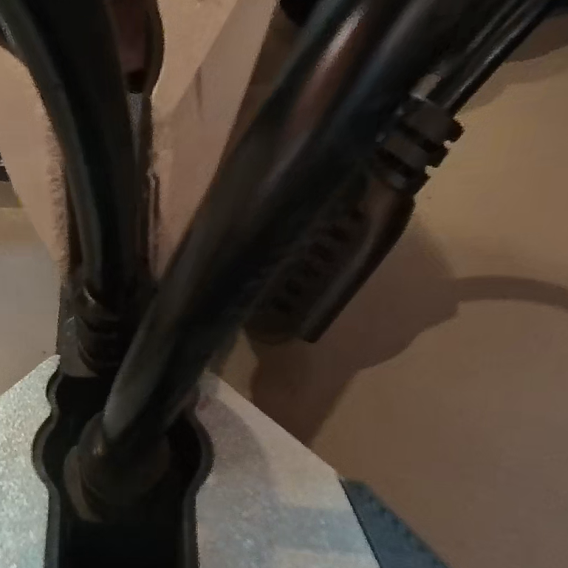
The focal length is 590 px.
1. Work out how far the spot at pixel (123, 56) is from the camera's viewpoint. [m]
0.179 meters
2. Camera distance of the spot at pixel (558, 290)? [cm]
22.3 centimeters
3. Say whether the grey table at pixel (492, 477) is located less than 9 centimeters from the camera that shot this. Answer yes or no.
no
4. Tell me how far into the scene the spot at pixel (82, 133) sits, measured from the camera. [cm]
6.8 centimeters
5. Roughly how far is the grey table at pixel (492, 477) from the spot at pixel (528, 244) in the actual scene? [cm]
8.6 centimeters
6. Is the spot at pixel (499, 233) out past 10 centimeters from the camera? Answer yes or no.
yes
